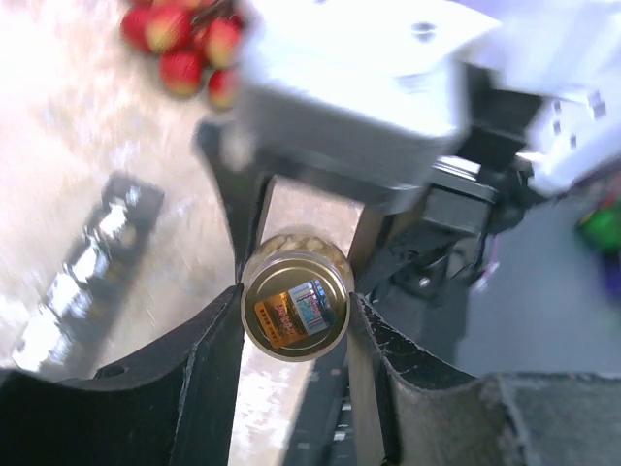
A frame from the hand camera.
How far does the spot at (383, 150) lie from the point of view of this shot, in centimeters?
6.9
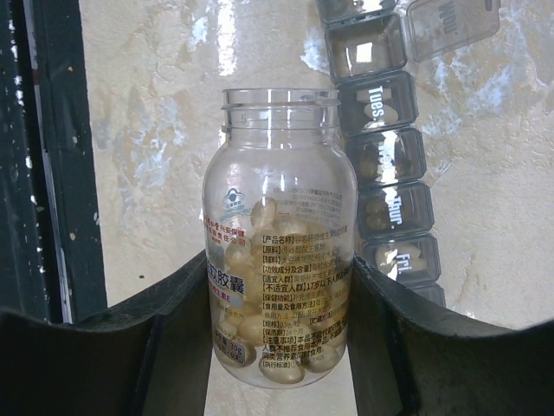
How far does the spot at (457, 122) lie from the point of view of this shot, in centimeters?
19.1
